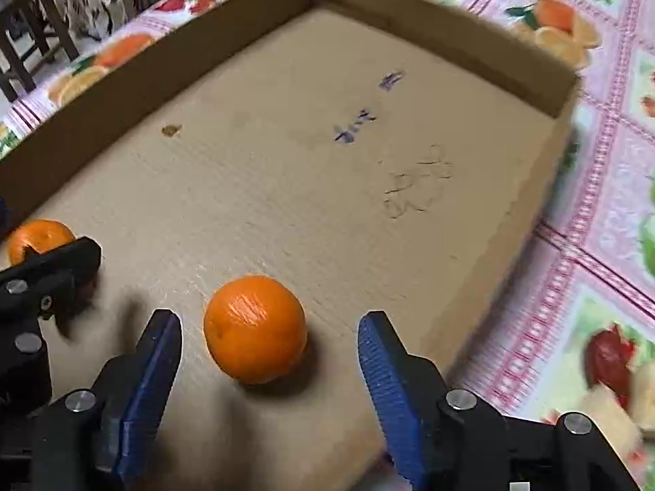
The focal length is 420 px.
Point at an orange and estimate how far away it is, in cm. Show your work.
Position in the image: (254, 322)
Endpoints: (238, 279), (272, 379)
Apparent span = √((272 - 238)² + (379 - 279)²) = 106 px
Physical span ≈ 3.5 cm
Distance = focal length × physical span / apparent span = 420 × 3.5 / 106 = 13.9 cm
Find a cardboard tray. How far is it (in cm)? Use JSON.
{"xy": [367, 146], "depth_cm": 20.3}
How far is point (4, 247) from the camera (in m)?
0.197
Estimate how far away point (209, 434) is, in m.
0.138
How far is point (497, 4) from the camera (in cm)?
26.6
